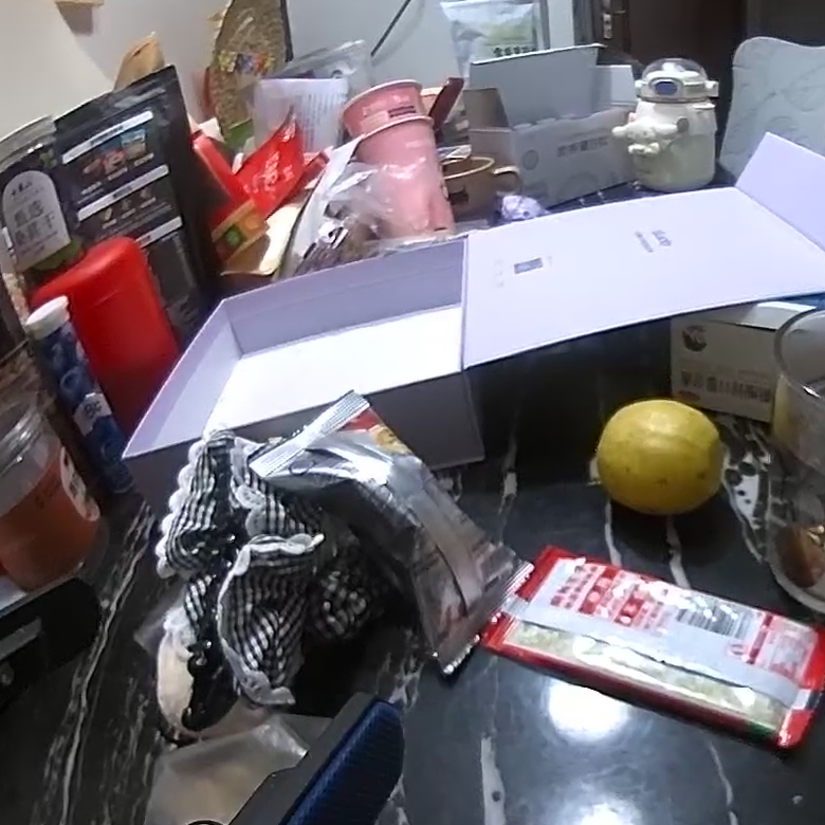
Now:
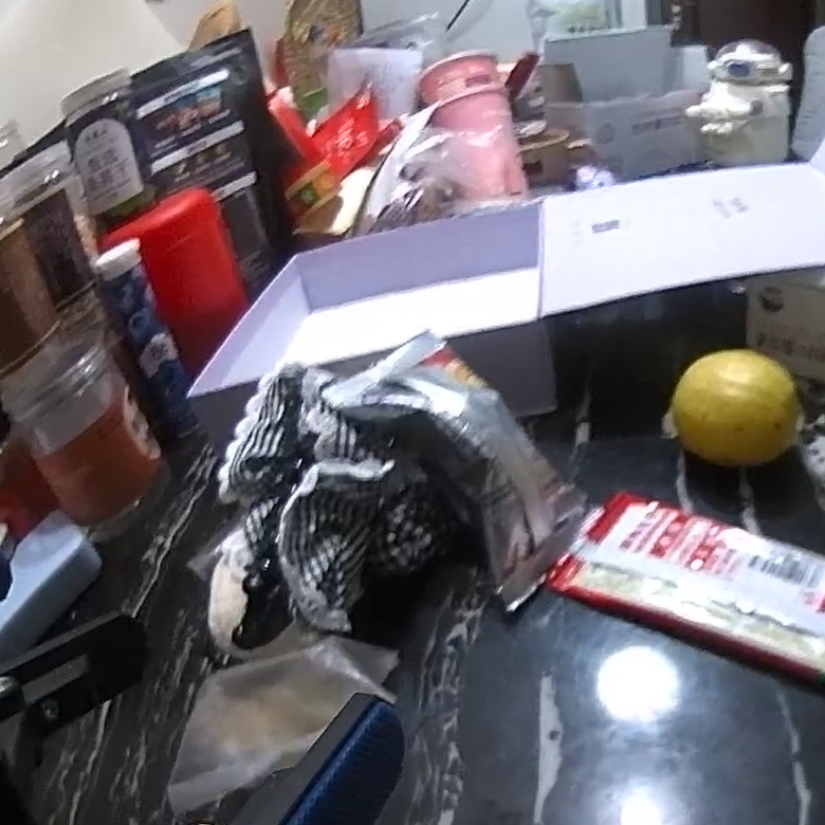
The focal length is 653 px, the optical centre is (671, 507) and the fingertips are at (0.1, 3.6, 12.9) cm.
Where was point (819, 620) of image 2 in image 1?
[747, 671]
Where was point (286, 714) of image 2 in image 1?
[240, 792]
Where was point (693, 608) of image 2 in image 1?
[623, 666]
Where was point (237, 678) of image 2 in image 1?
[189, 759]
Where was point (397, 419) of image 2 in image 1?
[324, 489]
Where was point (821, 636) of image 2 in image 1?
[750, 688]
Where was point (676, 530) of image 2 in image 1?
[604, 585]
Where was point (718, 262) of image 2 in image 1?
[640, 304]
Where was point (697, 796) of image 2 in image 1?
out of view
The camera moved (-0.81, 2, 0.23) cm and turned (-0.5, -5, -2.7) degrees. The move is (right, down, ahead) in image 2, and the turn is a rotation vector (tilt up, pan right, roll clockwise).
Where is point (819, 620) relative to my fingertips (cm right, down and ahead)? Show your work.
Match in image 1: (747, 671)
Lens distortion: small
Corrected for the turn = (747, 671) rotated by (0.5, 5, 2.7) degrees = (797, 672)
Parallax in y = 672 − 620 = 52 px
Pixels from centre = 672 − 507 = 165 px
Depth = (focal length × move down − pixels from centre × move ahead) ÷ parallax = (653 × 2 − 165 × 0.23) ÷ 52 = (1306 − 37.95) ÷ 52 = 1268.05 ÷ 52 = 24.4 cm
Right of the camera ≈ 5.7 cm
Down from the camera ≈ 4.3 cm
From the fingertips = (right, down, depth) − fingertips = (5.7, 4.3, 24.4) − (0.1, 3.6, 12.9) = (5.6, 0.7, 11.5) cm
Between the fingers? no
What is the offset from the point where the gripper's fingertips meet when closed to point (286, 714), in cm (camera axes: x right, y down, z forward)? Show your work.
Match in image 1: (240, 792)
Lens distortion: too large to triangulate
Depth ≈ 17.8 cm
Right of the camera ≈ -12.5 cm
Down from the camera ≈ 6.7 cm
From the fingertips = (right, down, depth) − fingertips = (-12.5, 6.7, 17.8) − (0.1, 3.6, 12.9) = (-12.6, 3.1, 4.9) cm
Between the fingers? no
